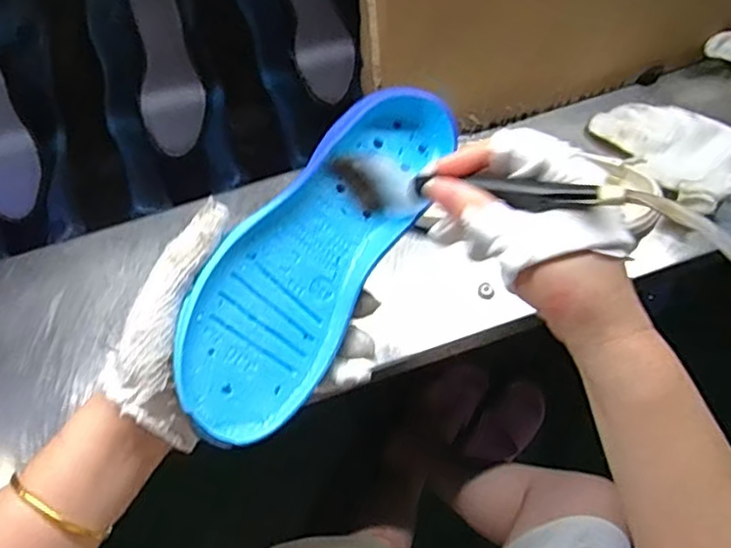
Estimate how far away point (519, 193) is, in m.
0.330
